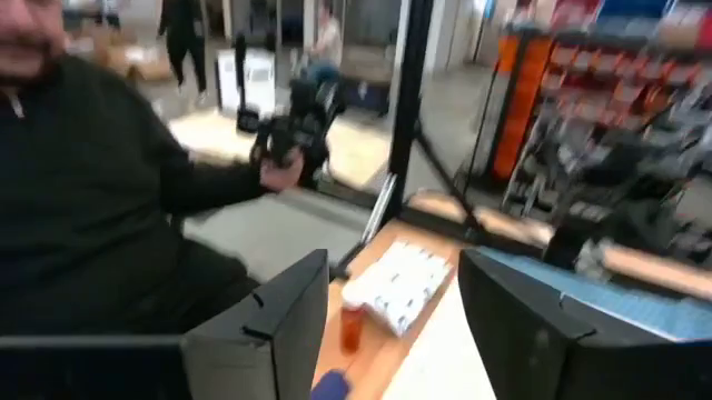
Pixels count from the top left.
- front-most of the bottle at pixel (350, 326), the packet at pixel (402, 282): bottle
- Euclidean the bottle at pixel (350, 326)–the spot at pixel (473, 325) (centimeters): 44
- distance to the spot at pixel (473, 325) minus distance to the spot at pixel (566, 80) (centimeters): -193
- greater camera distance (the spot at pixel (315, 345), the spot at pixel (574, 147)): spot at pixel (574, 147)
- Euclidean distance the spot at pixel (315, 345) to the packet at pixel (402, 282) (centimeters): 52
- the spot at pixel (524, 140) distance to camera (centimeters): 237
